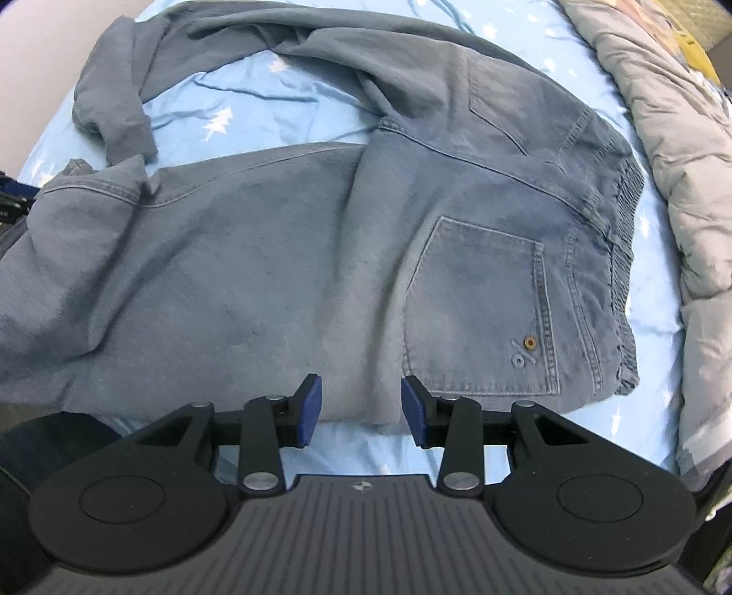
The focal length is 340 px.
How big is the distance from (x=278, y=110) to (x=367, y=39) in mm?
120

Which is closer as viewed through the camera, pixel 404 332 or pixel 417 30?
pixel 404 332

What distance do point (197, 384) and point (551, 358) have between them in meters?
0.284

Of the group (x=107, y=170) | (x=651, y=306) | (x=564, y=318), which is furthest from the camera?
(x=651, y=306)

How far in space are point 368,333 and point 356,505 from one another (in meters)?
0.177

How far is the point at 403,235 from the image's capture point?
244mm

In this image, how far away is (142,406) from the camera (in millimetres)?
216

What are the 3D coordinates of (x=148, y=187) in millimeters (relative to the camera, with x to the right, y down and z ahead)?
(-188, -100, 241)

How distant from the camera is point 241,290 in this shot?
251 mm

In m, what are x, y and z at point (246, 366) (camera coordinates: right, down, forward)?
(-0.085, 0.047, 0.235)

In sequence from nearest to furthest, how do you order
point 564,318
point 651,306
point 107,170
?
point 107,170, point 564,318, point 651,306

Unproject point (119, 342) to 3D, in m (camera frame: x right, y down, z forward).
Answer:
(-0.196, 0.032, 0.221)

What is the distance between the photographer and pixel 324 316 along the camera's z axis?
236 millimetres

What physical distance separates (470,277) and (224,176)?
0.230m

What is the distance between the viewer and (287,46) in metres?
0.296

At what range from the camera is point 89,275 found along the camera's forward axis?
19.6cm

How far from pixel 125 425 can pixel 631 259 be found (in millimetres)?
551

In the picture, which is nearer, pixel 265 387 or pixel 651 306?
pixel 265 387

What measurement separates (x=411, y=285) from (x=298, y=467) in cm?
17.4

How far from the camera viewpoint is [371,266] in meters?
0.235

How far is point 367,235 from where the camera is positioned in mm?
240

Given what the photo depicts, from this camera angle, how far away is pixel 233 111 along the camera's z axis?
296 millimetres

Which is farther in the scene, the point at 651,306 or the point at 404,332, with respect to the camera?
the point at 651,306
